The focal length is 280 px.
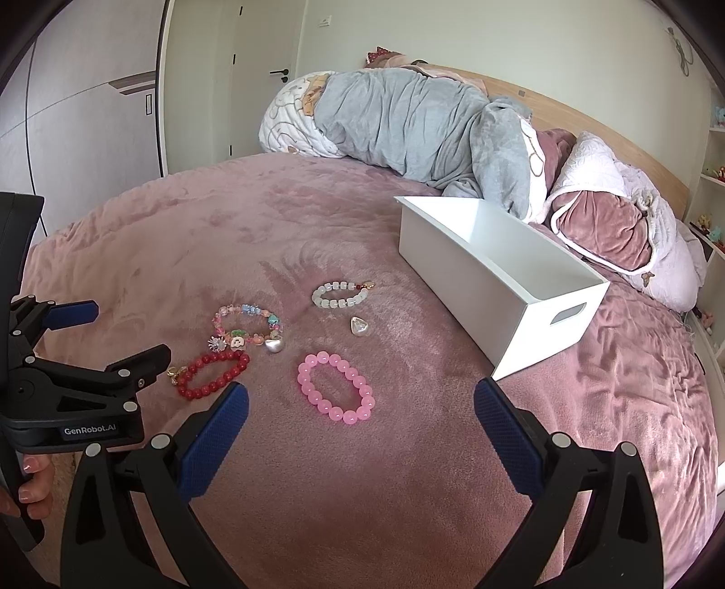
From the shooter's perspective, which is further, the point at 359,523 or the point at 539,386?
the point at 539,386

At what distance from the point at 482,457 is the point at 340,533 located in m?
0.130

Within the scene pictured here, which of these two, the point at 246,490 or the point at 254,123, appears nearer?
the point at 246,490

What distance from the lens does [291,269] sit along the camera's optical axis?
0.398 m

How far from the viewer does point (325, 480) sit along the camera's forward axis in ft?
0.585

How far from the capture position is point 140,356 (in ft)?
0.387

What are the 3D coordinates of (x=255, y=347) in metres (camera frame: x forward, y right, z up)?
(0.281, -0.114, -0.049)

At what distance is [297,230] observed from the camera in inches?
19.95

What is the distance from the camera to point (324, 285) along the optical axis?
37.5 cm

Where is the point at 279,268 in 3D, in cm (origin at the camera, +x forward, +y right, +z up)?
(39.8, -12.2, 4.9)

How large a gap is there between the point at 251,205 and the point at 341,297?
1.223 feet

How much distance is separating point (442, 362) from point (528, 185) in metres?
0.563

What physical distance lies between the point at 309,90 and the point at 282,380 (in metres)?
1.043

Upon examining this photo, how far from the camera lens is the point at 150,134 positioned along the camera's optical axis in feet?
3.691

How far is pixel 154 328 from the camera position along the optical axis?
0.893ft

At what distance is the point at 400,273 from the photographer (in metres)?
0.406

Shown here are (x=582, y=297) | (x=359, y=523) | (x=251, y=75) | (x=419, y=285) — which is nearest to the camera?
(x=359, y=523)

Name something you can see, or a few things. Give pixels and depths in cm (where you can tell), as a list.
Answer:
- white bead bracelet (340, 295)
- pink bead bracelet (337, 393)
- multicolour charm bracelet (246, 327)
- open white box (493, 276): 24.2 cm
- small silver charm (360, 325): 30.8 cm
- wardrobe (81, 127)
